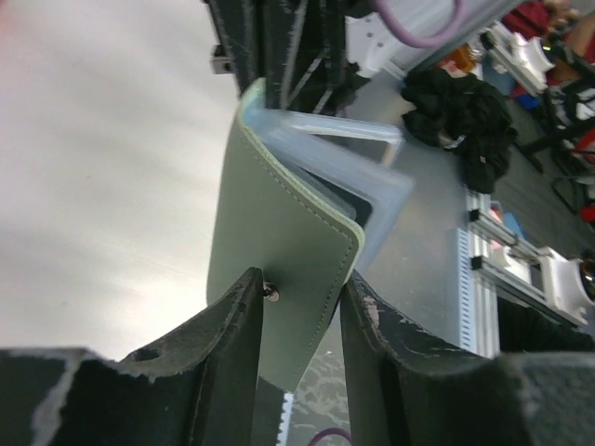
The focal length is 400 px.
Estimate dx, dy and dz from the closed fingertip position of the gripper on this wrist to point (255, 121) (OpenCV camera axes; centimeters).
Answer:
(-1.8, -5.9, 1.0)

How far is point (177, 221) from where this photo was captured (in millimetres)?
476

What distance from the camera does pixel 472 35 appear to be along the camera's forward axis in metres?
0.792

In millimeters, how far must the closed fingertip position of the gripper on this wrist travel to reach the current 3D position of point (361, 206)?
34

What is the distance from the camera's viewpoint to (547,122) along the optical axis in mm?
3855

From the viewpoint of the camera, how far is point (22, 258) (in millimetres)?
376

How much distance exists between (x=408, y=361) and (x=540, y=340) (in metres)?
1.132

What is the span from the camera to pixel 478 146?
877 mm

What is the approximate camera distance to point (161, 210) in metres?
0.469

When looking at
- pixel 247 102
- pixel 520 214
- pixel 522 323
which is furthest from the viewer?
pixel 520 214

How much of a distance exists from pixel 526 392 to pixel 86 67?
54.7 centimetres

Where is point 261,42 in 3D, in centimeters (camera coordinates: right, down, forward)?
(-1.6, -8.0, 17.7)

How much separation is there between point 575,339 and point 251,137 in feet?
3.744

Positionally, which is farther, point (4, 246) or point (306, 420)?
point (306, 420)

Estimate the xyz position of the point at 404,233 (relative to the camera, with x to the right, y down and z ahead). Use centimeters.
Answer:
(19.2, 1.9, 71.5)

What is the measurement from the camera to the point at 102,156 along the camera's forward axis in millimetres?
449

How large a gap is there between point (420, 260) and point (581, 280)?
457 mm

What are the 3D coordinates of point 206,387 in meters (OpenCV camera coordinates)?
(-0.015, 0.027, 0.065)

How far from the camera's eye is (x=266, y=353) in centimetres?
17.5

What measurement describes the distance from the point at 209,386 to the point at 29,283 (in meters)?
0.385

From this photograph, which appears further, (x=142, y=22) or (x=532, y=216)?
(x=532, y=216)

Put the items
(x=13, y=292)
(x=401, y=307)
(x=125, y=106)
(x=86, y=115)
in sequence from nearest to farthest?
1. (x=13, y=292)
2. (x=86, y=115)
3. (x=125, y=106)
4. (x=401, y=307)

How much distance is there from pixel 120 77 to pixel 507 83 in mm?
1333

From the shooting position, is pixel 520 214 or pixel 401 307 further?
pixel 520 214

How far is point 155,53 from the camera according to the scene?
532 mm

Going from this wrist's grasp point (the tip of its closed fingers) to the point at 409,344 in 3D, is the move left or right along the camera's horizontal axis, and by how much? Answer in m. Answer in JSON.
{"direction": "right", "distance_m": 0.021}

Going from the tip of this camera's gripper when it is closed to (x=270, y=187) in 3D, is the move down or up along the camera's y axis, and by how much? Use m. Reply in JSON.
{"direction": "up", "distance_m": 0.031}
